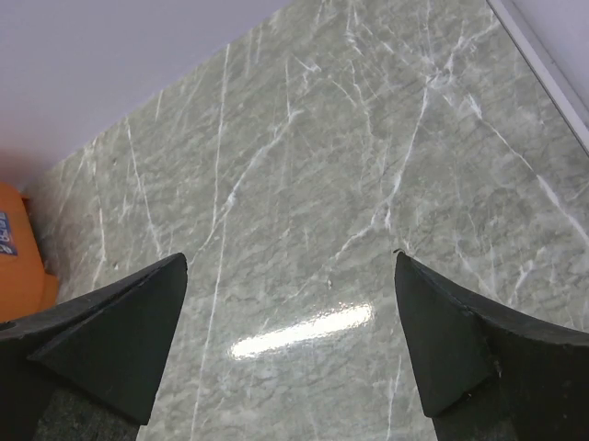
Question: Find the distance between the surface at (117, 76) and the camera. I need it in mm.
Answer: 597 mm

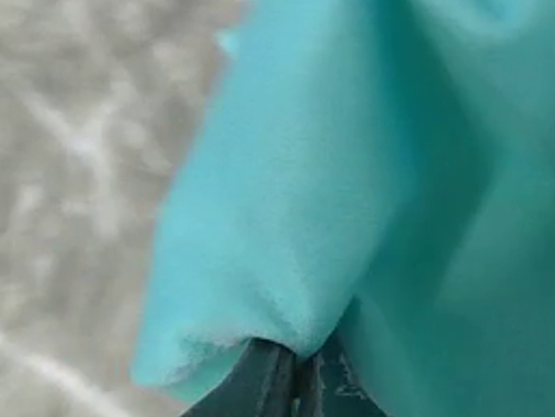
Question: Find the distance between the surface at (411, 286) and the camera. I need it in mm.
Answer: 162 mm

